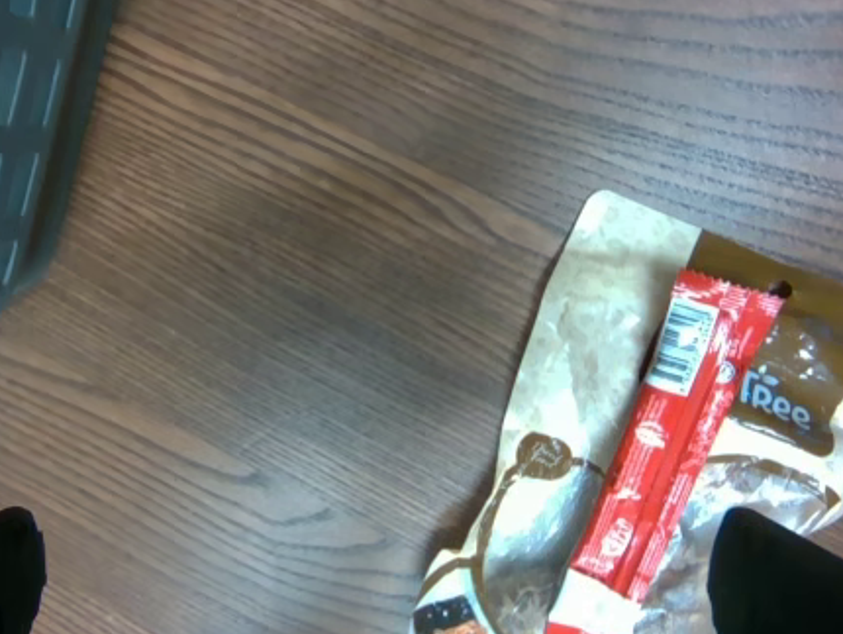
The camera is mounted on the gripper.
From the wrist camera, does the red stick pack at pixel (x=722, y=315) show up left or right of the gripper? right
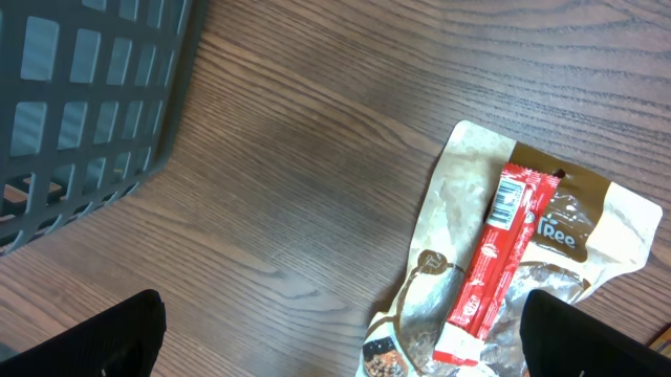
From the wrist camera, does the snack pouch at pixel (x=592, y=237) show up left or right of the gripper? right
